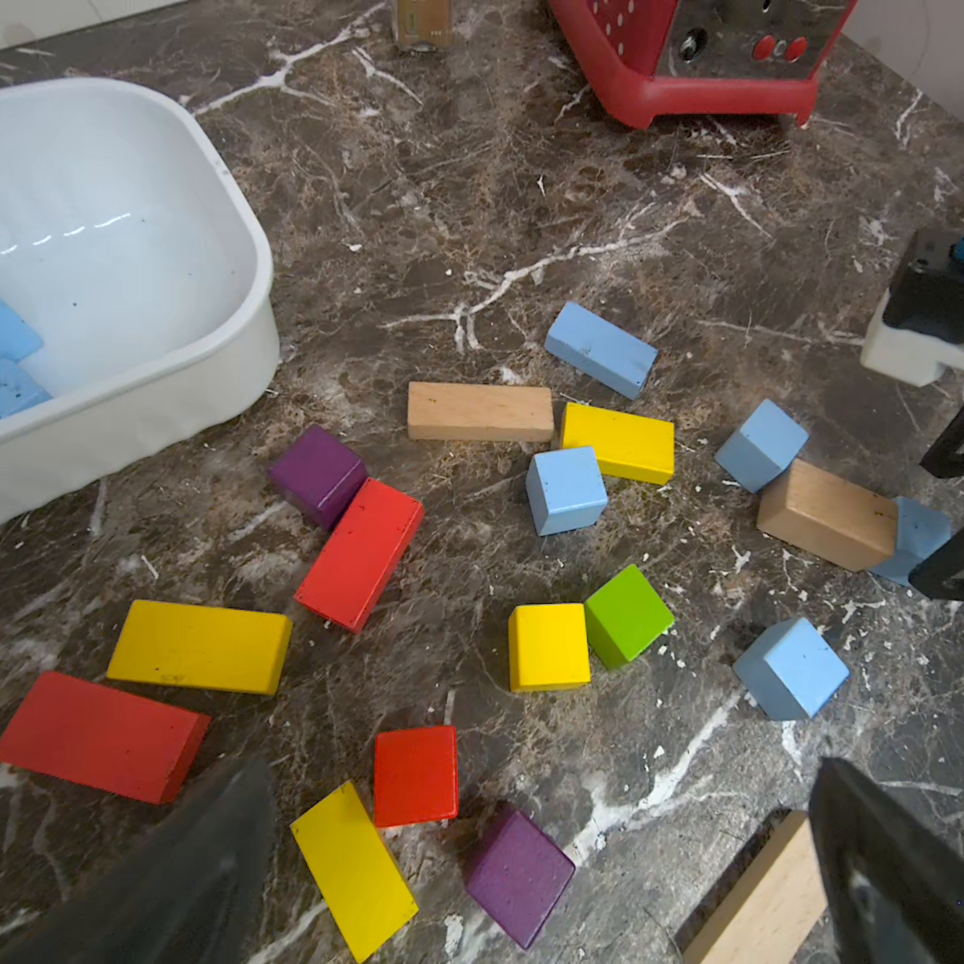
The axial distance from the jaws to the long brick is twenty-four centimetres.
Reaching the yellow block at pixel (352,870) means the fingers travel seven centimetres left, twelve centimetres down and five centimetres forward.
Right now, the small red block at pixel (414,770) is twelve centimetres from the gripper tips.
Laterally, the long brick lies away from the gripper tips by three centimetres right.
